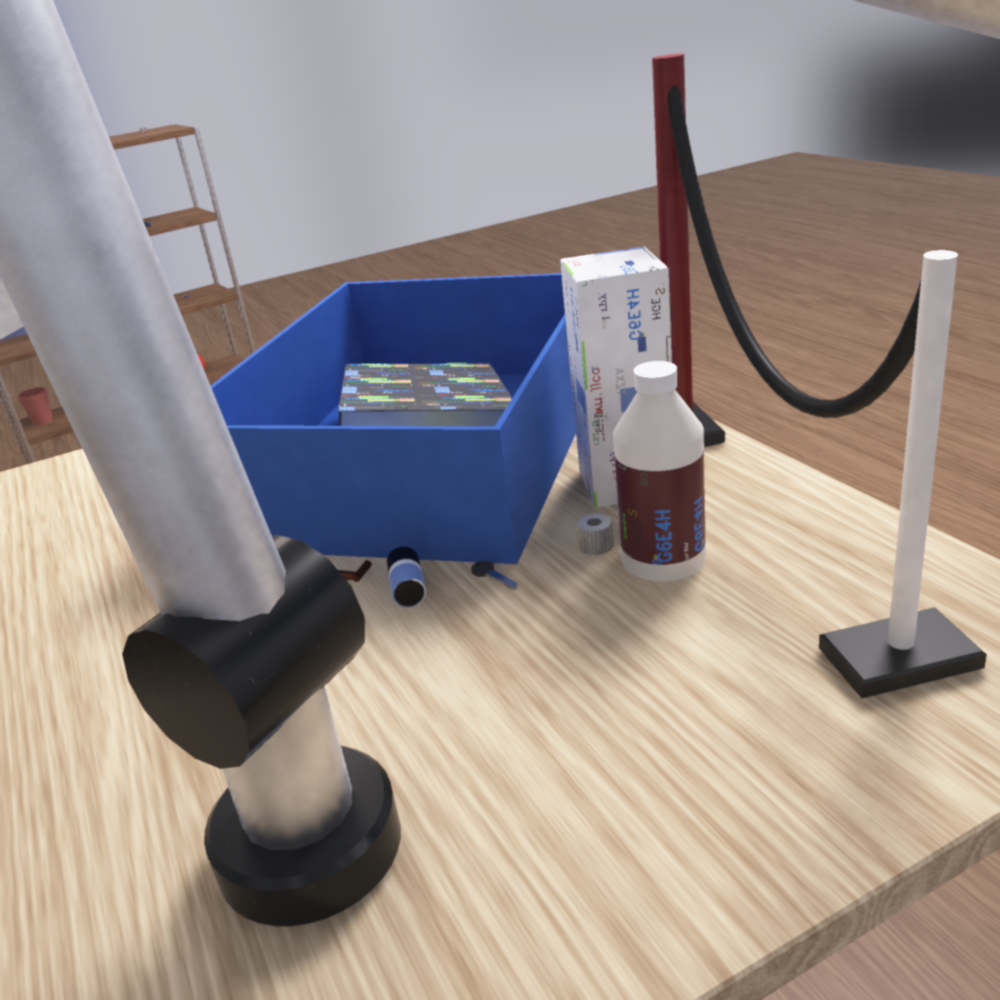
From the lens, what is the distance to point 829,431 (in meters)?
2.841

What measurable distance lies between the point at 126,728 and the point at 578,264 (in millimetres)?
487

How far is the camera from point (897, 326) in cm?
351.2

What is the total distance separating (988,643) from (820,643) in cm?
10.6

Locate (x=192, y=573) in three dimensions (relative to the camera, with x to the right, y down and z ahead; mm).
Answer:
(-134, 32, 417)

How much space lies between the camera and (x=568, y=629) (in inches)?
26.97

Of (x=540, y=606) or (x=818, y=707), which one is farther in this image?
(x=540, y=606)

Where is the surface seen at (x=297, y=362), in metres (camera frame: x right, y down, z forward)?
(-0.215, -0.146, 1.014)

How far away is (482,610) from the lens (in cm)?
71.8

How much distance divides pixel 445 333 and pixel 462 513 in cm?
42.0

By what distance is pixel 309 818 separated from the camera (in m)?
0.487

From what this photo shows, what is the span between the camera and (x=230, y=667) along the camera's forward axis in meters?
0.415

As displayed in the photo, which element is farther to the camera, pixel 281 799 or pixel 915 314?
pixel 915 314

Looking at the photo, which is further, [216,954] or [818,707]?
[818,707]

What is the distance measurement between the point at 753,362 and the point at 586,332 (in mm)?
131

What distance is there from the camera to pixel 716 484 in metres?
0.844

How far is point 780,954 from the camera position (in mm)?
449
